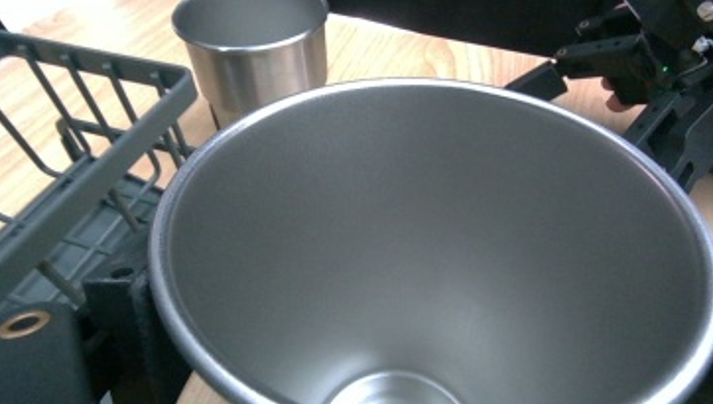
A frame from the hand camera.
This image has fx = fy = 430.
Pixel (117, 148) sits 124 millimetres from the camera.
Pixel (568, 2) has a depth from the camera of 977 millimetres.
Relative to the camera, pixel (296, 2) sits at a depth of 246 millimetres.
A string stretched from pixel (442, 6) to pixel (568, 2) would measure 304 millimetres.
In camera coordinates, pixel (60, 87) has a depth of 320 millimetres.
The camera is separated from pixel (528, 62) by 336 millimetres.
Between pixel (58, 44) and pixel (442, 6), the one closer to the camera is pixel (58, 44).
